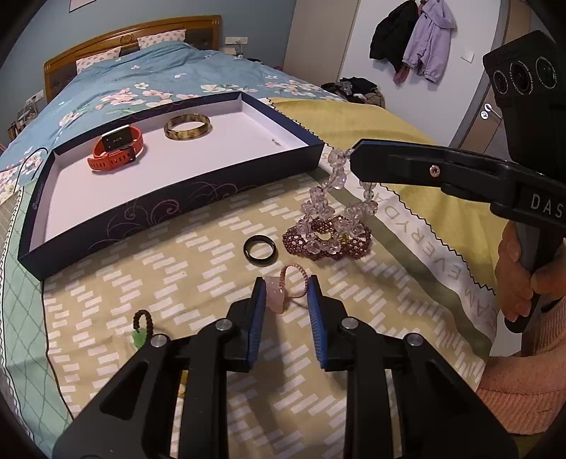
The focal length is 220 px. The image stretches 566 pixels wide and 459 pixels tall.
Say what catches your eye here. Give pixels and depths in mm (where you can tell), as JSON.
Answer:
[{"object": "maroon beaded bracelet", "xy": [327, 238]}, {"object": "patterned bedspread", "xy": [198, 282], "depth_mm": 125}, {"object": "black ring", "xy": [261, 249]}, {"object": "green charm", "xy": [142, 327], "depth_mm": 97}, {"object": "orange smartwatch", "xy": [117, 148]}, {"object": "pale pink stone pendant", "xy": [276, 298], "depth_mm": 125}]

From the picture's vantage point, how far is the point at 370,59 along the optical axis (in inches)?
51.19

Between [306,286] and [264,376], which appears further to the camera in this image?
[306,286]

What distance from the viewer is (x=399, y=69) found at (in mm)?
1094

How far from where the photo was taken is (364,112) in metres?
0.410

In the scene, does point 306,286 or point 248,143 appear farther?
point 248,143

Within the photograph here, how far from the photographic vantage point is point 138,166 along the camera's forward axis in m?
0.182

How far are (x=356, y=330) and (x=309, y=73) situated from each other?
2473 millimetres

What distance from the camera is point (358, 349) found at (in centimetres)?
6.3

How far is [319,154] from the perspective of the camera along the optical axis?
0.685 feet

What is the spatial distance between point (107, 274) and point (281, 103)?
349 mm

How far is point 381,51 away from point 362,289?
5.846 feet

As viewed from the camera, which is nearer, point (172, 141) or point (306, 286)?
point (306, 286)

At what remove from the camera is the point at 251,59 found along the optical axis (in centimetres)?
185.9

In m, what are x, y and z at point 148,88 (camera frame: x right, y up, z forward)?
(-0.512, 0.520, 0.566)

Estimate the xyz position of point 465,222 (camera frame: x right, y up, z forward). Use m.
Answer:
(0.240, 0.006, 0.217)

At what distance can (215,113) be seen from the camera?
0.276m

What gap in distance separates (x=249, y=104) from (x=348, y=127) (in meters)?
0.164
